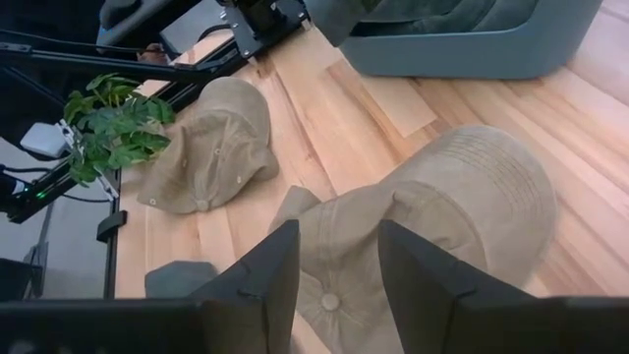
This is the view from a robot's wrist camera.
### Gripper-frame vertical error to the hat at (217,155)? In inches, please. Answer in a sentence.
For the arm to point straight at the hat at (217,155), its up/down shift in the end effector's frame is 2.3 in down.

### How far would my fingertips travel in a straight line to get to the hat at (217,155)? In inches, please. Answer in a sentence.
From the fingertips, the distance to the hat at (217,155) comes to 12.9 in.

